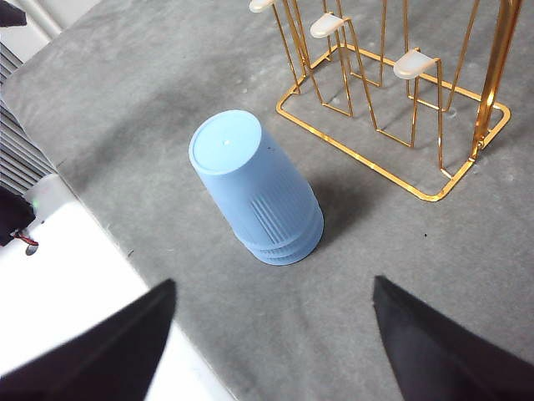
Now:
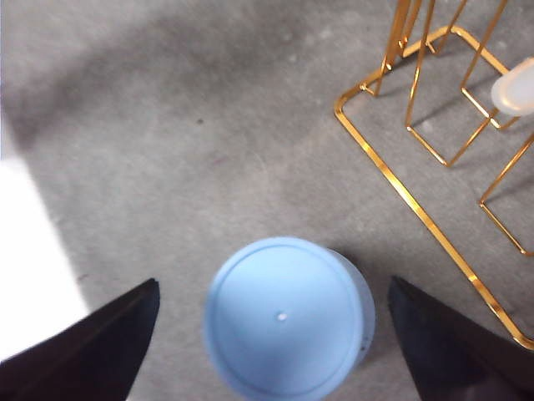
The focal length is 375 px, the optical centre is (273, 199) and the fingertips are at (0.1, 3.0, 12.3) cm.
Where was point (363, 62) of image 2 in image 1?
[288, 79]
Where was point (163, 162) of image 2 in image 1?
[173, 172]
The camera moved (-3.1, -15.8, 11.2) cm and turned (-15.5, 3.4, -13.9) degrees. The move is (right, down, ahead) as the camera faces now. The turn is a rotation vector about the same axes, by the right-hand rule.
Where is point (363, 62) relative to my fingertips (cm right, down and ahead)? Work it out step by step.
Match in image 1: (288, 79)
Lens distortion: small
Without the rotation = (288, 79) rotated by (15.5, -3.4, 13.9) degrees = (312, -39)
Shift in y = -39 - 62 = -101 px
Pixels from centre = -39 - 199 = -238 px
Depth = (focal length * move down - pixels from centre * move ahead) / shift = (375 * (-15.8) - (-238) * 11.2) / (-101) = (-5925 - (-2665.6)) / (-101) = -3259.4 / (-101) = 32.3 cm
Right of the camera = (x - centre x) * depth / focal length = (363 - 273) * 32.3 / 375 = 7.8 cm
Down from the camera = (y - centre y) * depth / focal length = (62 - 199) * 32.3 / 375 = -11.8 cm
From the fingertips = (right, down, depth) - fingertips = (7.8, -11.8, 32.3) - (0.1, 3.0, 12.3) = (7.7, -14.8, 20.0) cm
Between the fingers? no
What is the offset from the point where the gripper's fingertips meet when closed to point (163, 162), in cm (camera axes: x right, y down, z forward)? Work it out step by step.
Match in image 1: (173, 172)
Lens distortion: small
Without the rotation = (173, 172) rotated by (15.5, -3.4, 13.9) degrees = (164, 36)
Shift in y = 36 - 162 = -126 px
Pixels from centre = 36 - 199 = -163 px
Depth = (focal length * move down - pixels from centre * move ahead) / shift = (375 * (-15.8) - (-163) * 11.2) / (-126) = (-5925 - (-1825.6)) / (-126) = -4099.4 / (-126) = 32.5 cm
Right of the camera = (x - centre x) * depth / focal length = (163 - 273) * 32.5 / 375 = -9.5 cm
Down from the camera = (y - centre y) * depth / focal length = (162 - 199) * 32.5 / 375 = -3.2 cm
From the fingertips = (right, down, depth) - fingertips = (-9.5, -3.2, 32.5) - (0.1, 3.0, 12.3) = (-9.6, -6.2, 20.2) cm
Between the fingers? no
